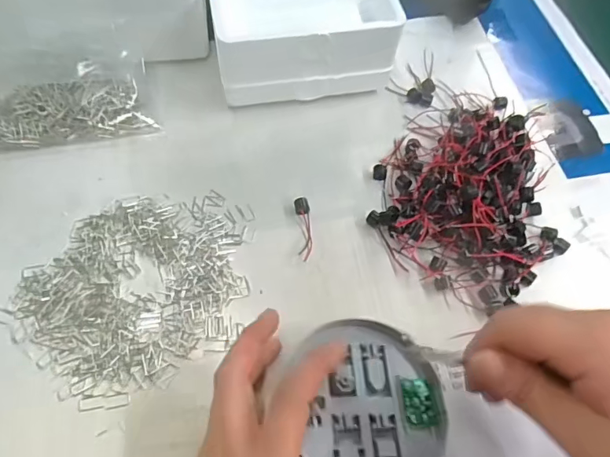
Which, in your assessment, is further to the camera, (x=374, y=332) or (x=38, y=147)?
(x=38, y=147)

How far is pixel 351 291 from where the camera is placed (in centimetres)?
35.0

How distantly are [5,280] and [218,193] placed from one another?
17.0 centimetres

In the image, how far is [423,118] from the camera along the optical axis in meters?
0.42

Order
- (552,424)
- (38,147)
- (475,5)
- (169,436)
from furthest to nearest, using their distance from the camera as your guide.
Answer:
(475,5), (38,147), (169,436), (552,424)

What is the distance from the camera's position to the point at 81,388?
0.31m

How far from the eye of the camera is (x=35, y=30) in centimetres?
39.4

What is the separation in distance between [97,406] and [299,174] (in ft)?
0.76

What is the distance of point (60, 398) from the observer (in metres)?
0.30

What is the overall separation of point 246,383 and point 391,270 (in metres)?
0.15

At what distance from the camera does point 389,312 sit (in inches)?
13.49

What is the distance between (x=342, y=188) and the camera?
1.296ft

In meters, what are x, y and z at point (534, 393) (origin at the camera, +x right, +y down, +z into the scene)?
(0.108, 0.077, 0.217)

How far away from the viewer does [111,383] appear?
0.31 metres

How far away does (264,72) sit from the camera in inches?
15.06

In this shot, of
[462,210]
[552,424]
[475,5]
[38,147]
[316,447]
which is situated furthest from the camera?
[475,5]

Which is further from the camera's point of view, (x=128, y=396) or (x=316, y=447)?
(x=128, y=396)

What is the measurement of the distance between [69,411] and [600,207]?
0.43m

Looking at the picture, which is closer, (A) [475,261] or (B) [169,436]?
(B) [169,436]

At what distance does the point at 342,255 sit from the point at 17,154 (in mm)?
287

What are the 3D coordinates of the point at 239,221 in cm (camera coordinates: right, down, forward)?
(-5.3, -0.5, 37.5)

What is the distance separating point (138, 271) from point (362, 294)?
17.0cm

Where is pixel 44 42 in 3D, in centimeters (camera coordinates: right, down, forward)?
(-22.4, -16.0, 39.7)
